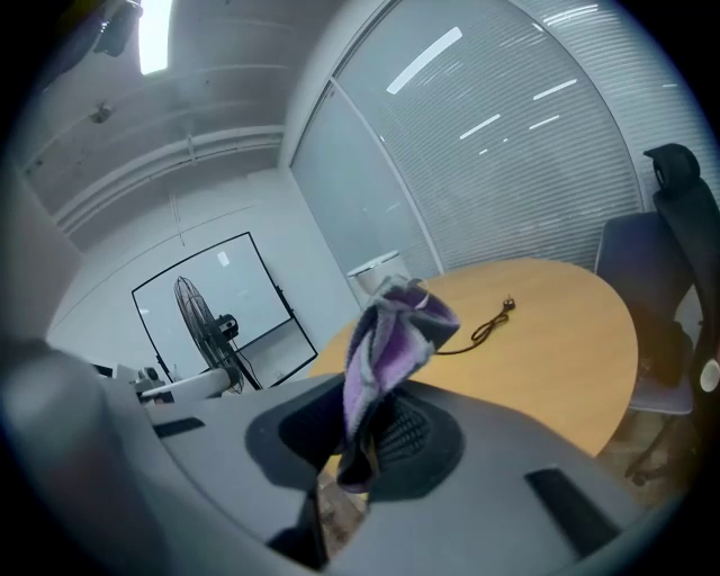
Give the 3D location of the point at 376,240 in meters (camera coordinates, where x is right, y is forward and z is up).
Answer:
(0.121, 1.297, 0.378)

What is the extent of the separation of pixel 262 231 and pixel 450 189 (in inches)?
70.66

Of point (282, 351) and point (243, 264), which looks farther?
point (282, 351)

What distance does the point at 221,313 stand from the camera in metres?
1.201

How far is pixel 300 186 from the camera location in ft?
5.556

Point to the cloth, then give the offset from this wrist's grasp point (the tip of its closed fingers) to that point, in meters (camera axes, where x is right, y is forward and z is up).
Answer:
[389,339], offset (0.020, -0.035, 0.031)

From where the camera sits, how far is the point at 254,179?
1.667 m

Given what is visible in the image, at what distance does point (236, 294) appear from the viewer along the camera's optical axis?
128.5 cm

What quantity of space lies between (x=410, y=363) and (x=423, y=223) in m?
1.036

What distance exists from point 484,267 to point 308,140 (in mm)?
1778

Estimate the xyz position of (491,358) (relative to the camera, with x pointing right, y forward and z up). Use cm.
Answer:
(26.9, 28.6, -14.4)

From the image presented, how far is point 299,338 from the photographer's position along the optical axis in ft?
5.473

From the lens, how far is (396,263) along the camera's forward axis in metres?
0.358

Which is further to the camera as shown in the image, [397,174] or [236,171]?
[236,171]

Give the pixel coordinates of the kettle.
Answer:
[370, 272]

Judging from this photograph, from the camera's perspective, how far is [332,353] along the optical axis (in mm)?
667

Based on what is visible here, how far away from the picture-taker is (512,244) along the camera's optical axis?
64.6 cm

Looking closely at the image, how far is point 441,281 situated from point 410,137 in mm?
824
